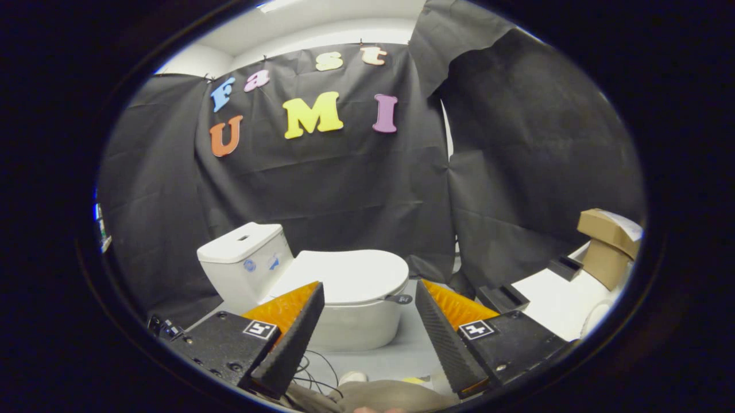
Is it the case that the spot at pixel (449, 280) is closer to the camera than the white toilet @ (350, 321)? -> No
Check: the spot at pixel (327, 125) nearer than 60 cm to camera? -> No
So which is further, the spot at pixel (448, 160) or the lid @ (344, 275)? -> The spot at pixel (448, 160)
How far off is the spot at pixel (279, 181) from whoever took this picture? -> Roughly 109.9 cm
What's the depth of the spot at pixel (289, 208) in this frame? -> Roughly 114.7 cm
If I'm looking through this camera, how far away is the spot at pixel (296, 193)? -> Roughly 112.0 cm
